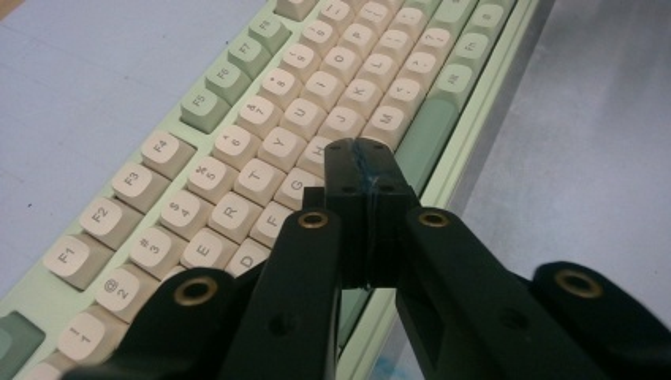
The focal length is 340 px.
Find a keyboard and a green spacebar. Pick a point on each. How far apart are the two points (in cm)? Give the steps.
Keyboard: at (385, 70), depth ≈ 17.0 cm
Green spacebar: at (429, 130), depth ≈ 15.5 cm
Difference across the image ≈ 3.7 cm
Depth difference = 17.0 − 15.5 = 1.5 cm
Straight-line distance = √(difference across the image² + depth difference²) = √(3.7² + 1.5²) = 4.0 cm
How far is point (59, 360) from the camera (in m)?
0.122
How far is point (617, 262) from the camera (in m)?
0.147
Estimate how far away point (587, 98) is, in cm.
18.5
